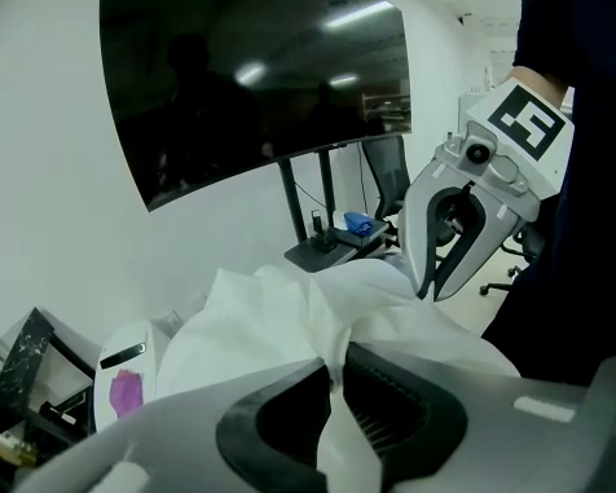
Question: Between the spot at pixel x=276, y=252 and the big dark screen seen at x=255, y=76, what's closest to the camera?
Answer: The big dark screen seen at x=255, y=76.

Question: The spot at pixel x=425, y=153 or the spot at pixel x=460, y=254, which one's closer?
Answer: The spot at pixel x=460, y=254.

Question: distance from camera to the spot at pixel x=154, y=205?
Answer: 41.5 centimetres.

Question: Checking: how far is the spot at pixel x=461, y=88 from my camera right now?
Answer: 183.1 centimetres.

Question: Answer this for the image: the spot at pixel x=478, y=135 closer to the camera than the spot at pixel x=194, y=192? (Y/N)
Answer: Y.

